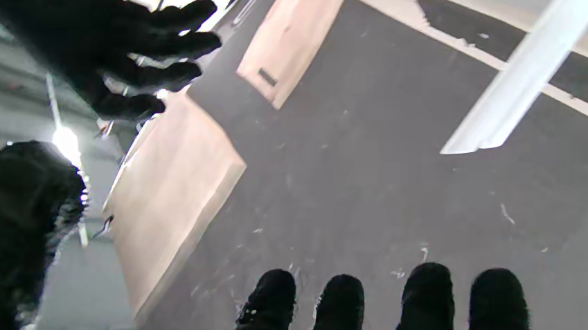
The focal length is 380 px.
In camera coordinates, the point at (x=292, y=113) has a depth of 83.4 centimetres.
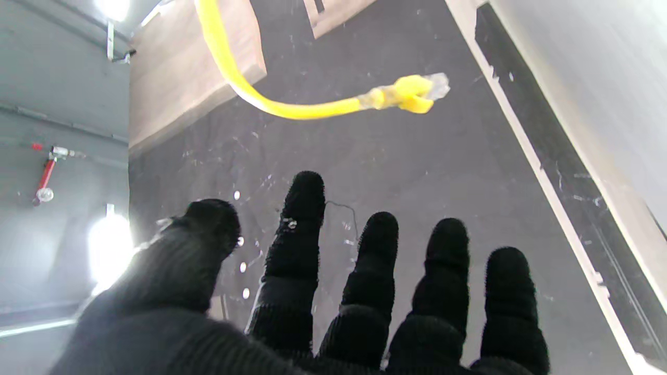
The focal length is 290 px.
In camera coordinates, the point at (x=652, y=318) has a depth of 33.9 centimetres.
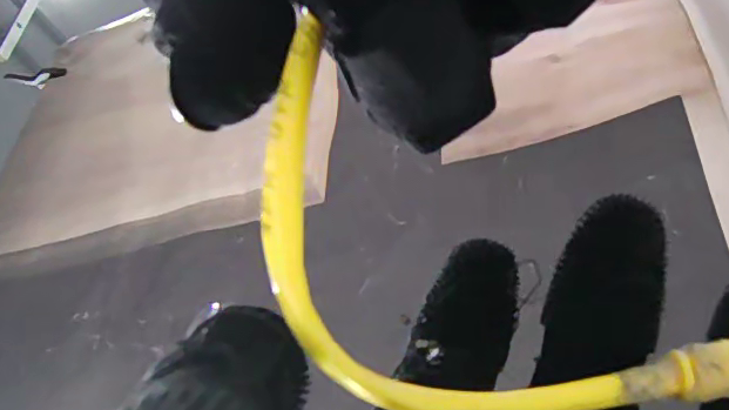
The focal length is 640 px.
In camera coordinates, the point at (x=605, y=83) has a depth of 75.1 centimetres.
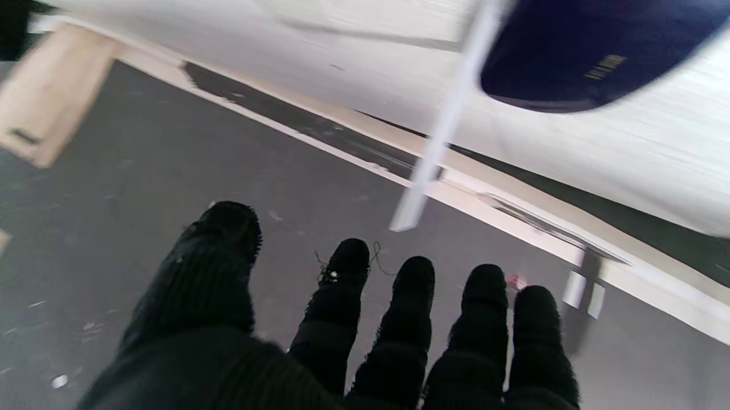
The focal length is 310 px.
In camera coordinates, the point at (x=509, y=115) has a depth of 38.8 centimetres.
